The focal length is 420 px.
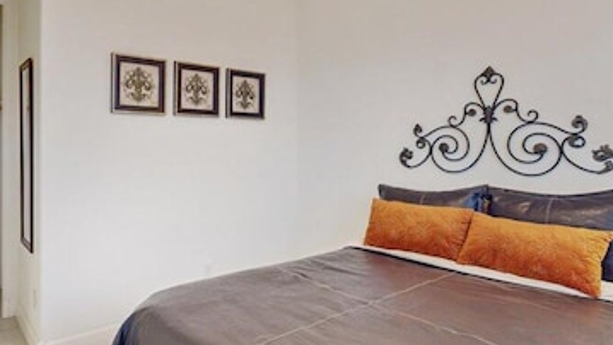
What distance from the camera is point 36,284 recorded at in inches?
93.1

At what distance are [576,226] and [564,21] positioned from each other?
3.63 ft

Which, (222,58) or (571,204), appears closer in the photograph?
(571,204)

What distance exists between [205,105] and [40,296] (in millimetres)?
1711

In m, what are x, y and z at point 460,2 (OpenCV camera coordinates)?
(0.93, -1.09, 2.85)

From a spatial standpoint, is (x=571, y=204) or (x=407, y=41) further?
(x=407, y=41)

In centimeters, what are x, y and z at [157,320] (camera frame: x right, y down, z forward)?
(-55, 53, 149)

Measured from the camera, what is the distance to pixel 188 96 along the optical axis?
3.03m

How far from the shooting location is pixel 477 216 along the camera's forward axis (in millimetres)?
2375

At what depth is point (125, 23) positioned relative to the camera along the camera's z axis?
2.60 meters

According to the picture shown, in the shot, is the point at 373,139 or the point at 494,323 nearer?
the point at 494,323

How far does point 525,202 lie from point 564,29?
95 cm

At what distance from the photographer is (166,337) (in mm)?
1410

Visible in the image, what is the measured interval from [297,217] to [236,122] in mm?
1073

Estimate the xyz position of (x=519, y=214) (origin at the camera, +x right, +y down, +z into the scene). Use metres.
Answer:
(1.01, 0.20, 2.34)

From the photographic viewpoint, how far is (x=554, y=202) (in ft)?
7.47

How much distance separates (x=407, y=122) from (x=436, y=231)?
3.21 ft

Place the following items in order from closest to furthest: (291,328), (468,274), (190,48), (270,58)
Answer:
(291,328) → (468,274) → (190,48) → (270,58)

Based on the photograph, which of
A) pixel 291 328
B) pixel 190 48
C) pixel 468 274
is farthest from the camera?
pixel 190 48

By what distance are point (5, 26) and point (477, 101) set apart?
3291 millimetres

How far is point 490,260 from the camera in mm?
2199

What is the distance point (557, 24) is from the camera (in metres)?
2.51

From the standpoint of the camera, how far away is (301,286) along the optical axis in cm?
187
